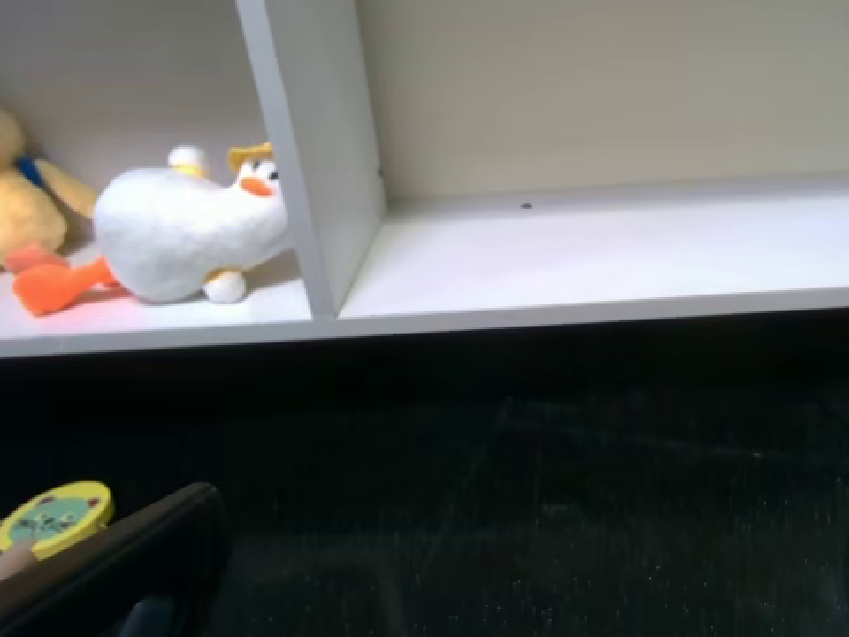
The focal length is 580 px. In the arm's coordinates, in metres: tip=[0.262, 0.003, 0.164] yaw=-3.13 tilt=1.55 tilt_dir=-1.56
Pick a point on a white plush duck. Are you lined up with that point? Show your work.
White plush duck: at (190, 230)
Going straight down, the gripper lands: below the picture
Gap right in the picture ≈ -0.172 m
Gap up in the picture ≈ 0.218 m
Picture right, in the arm's axes = (cos(yaw), sin(yaw)) = (cos(-3.13), sin(-3.13)) = (-1.000, -0.012)
Picture up, in the arm's axes = (-sin(yaw), cos(yaw)) = (0.012, -1.000)
Move = gap right · picture right + gap up · picture up = -0.172 · (-1.000, -0.012) + 0.218 · (0.012, -1.000) = (0.175, -0.216) m
New position = tip + move = (0.262, 0.003) + (0.175, -0.216) = (0.437, -0.213) m
Length of the move = √(0.175² + (-0.216)²) = 0.278 m
Lined up (within 0.02 m)? 0.278 ≥ 0.02, so no
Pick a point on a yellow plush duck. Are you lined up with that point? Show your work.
Yellow plush duck: at (0, 218)
Going straight down, the gripper lands: below the picture
Gap right in the picture ≈ -0.335 m
Gap up in the picture ≈ 0.283 m
Picture right, in the arm's axes = (cos(yaw), sin(yaw)) = (cos(-3.13), sin(-3.13)) = (-1.000, -0.012)
Picture up, in the arm's axes = (-sin(yaw), cos(yaw)) = (0.012, -1.000)
Move = gap right · picture right + gap up · picture up = -0.335 · (-1.000, -0.012) + 0.283 · (0.012, -1.000) = (0.338, -0.279) m
New position = tip + move = (0.262, 0.003) + (0.338, -0.279) = (0.600, -0.276) m
Length of the move = √(0.338² + (-0.279)²) = 0.438 m
Lined up (within 0.02 m)? 0.438 ≥ 0.02, so no
